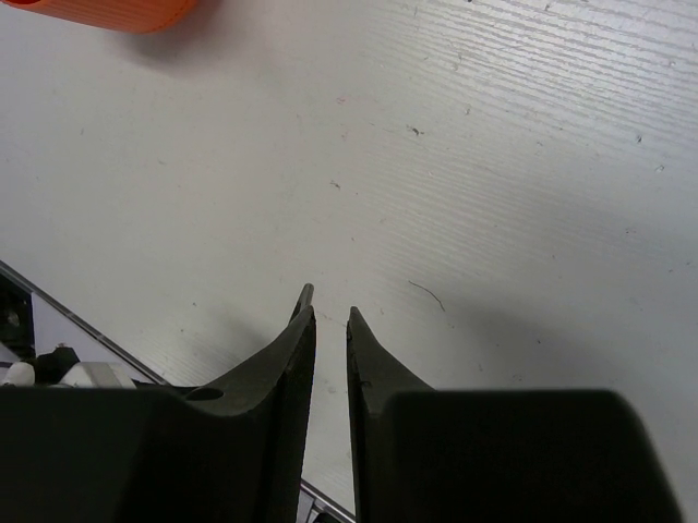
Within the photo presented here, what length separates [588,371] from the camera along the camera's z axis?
234mm

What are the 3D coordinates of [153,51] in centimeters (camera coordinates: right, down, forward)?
(-14.9, -16.4, 32.1)

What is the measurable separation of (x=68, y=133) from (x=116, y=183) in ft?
0.243

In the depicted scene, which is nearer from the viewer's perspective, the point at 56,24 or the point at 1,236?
the point at 56,24

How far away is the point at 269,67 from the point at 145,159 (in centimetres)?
14.6

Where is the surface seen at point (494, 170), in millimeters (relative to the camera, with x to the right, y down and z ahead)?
(79, -53, 231)

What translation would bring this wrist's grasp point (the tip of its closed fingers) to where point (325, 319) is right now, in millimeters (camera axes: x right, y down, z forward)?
(-11, 21, 159)

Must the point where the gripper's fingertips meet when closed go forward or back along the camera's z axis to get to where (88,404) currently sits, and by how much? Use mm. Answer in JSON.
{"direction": "back", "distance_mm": 116}

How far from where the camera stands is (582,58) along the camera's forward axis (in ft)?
0.655

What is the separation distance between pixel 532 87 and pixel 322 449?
0.294 m

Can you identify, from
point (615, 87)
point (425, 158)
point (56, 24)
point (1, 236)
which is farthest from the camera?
point (1, 236)

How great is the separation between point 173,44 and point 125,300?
0.789ft

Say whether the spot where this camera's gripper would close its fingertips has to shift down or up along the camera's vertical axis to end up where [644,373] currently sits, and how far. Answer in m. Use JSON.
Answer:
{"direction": "down", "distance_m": 0.039}

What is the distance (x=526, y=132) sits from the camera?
0.219 meters

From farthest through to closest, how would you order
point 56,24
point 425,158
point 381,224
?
point 56,24 > point 381,224 > point 425,158

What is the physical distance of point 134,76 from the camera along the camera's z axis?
337 millimetres

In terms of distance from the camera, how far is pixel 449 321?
265mm

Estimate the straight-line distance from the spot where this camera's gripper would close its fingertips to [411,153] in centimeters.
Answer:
13.7

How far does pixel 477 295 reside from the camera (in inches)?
9.95

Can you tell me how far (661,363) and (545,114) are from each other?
0.140m

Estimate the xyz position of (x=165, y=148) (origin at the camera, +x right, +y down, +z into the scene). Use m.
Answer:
(-0.147, -0.096, 0.340)

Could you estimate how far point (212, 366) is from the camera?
381 mm

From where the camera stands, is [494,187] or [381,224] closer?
[494,187]

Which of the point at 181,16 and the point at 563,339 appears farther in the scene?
the point at 181,16

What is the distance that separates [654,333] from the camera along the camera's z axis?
0.215 metres

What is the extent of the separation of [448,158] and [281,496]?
8.07 inches

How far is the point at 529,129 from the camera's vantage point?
21.8 cm
